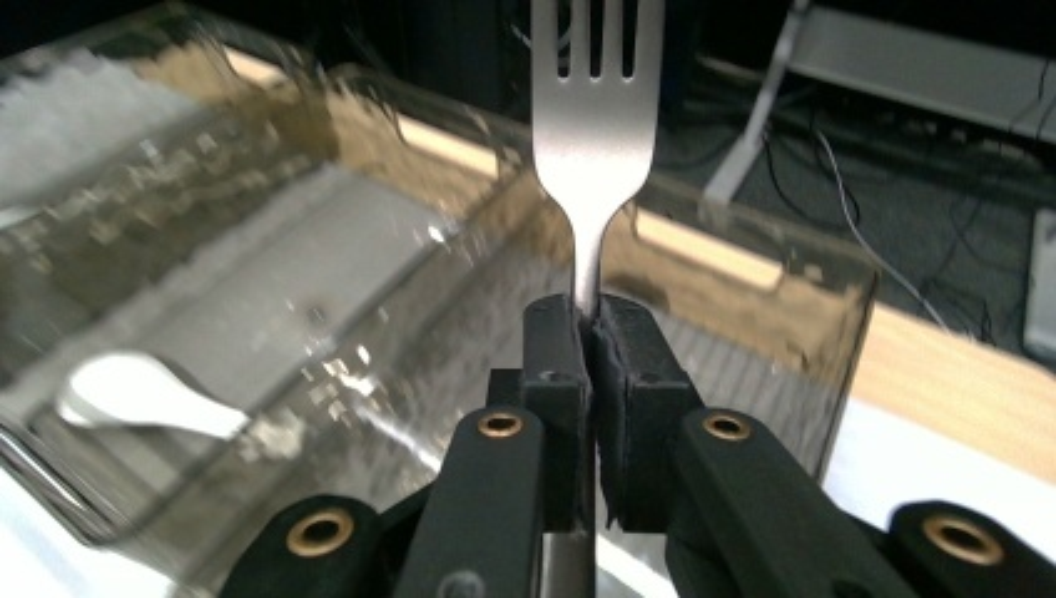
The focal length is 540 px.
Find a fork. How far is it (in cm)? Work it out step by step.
Position in the image: (591, 110)
Edge pixels: (536, 163), (648, 163)
Size in the image = 648 - 536 = 112 px
Actual size: about 2.1 cm
Depth = focal length * actual size / size in the image = 540 * 2.1 / 112 = 10.1 cm
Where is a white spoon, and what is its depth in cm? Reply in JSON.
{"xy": [123, 392], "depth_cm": 27.4}
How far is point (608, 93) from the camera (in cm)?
9.8
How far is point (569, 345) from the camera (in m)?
0.09
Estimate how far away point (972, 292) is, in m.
1.21
